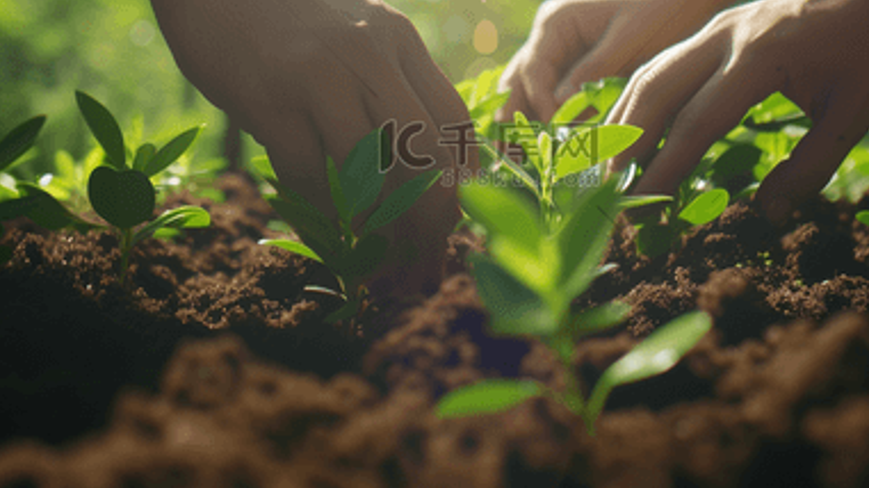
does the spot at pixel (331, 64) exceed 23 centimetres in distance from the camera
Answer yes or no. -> Yes
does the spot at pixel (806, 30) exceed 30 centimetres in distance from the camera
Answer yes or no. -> Yes
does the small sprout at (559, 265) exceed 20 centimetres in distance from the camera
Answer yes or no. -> Yes
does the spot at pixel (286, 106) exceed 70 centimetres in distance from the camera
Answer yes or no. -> No
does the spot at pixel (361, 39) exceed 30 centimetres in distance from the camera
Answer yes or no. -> Yes
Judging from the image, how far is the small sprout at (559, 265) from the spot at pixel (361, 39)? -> That's roughly 24.5 centimetres.
